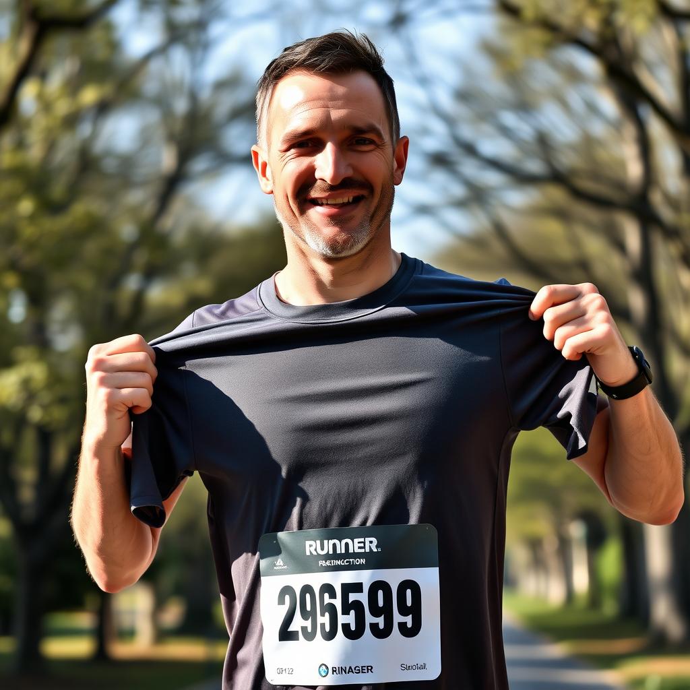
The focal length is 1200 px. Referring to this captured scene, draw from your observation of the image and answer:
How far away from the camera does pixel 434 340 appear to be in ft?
10.0

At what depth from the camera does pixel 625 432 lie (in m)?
2.92

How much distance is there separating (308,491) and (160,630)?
34.5m

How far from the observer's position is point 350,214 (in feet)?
9.90

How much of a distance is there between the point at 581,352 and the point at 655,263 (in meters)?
20.6

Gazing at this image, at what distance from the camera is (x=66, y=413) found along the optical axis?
15.3 metres

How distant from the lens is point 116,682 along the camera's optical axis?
22734mm

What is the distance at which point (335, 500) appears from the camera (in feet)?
9.46

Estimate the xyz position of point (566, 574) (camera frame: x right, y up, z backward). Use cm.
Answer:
(1021, -1058, -5531)

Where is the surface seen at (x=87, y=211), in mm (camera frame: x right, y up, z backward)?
(-3014, 1564, -14023)

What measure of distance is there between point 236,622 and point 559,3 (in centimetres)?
1403

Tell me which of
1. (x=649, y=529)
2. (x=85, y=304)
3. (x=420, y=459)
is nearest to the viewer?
(x=420, y=459)

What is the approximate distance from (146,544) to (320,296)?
797 mm

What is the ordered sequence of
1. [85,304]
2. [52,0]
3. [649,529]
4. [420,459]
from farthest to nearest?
[649,529]
[85,304]
[52,0]
[420,459]

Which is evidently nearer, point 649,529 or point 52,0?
point 52,0

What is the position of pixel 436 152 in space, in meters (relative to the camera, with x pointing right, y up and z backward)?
(1.43, 3.01, -18.75)

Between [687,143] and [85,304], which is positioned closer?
[687,143]

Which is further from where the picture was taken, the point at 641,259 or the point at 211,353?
the point at 641,259

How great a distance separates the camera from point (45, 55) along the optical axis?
18.8 metres

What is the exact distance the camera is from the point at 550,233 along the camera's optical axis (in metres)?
24.0

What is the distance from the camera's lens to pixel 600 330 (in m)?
2.88

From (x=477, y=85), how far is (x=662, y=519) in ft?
56.4

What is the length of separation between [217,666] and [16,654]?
517cm
